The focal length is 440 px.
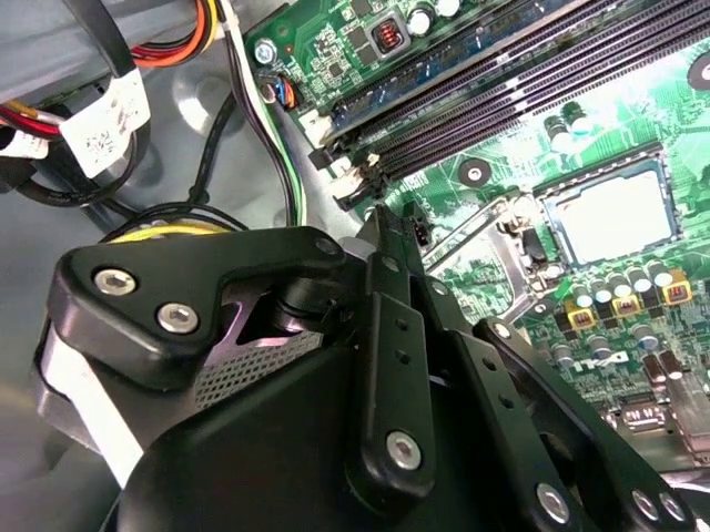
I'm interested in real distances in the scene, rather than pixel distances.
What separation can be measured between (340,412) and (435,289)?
2.45 inches

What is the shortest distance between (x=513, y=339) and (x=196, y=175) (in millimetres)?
148

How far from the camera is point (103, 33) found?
88 mm

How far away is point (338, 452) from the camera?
0.217 ft

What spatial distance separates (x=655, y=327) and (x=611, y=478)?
0.480 feet

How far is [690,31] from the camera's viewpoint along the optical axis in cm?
12.3

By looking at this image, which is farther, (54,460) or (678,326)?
(678,326)

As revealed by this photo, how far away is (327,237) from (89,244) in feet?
0.442

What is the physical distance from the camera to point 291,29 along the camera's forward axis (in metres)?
0.144

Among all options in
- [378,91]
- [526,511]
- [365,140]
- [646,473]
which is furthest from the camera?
[365,140]

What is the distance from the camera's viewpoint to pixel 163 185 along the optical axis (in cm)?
20.4

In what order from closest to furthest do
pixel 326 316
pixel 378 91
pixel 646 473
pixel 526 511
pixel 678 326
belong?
pixel 526 511 < pixel 646 473 < pixel 326 316 < pixel 378 91 < pixel 678 326

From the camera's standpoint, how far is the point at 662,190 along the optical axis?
152 mm

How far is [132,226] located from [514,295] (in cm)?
15.6

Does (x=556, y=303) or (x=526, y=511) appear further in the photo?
(x=556, y=303)

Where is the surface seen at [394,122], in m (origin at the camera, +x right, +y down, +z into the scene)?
(0.014, -0.050, 0.155)

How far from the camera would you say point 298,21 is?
14.2 centimetres

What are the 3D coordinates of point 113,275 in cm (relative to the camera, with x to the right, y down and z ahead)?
(-4.1, 0.2, 7.4)

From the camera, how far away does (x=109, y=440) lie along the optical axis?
6.7 cm

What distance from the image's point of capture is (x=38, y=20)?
0.081 meters

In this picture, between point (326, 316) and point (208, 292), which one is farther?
point (326, 316)

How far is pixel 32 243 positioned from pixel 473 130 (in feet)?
0.576

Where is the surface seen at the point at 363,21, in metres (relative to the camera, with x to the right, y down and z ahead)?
(0.003, -0.076, 0.138)
